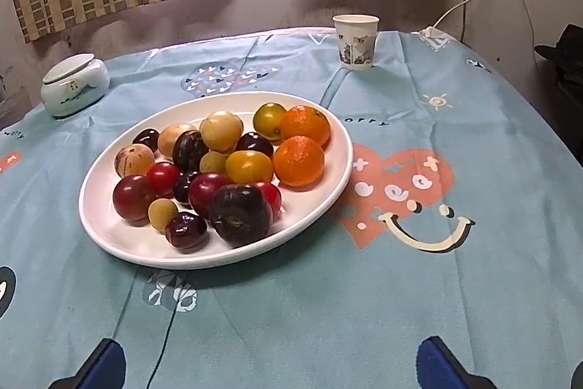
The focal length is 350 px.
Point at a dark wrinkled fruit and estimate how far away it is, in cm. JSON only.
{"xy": [237, 212], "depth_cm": 23.6}
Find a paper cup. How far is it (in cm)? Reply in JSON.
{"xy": [355, 31], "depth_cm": 44.6}
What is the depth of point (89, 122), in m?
0.484
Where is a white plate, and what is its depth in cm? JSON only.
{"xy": [100, 212], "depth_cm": 29.5}
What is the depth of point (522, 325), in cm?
19.0
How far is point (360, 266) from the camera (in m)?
0.248
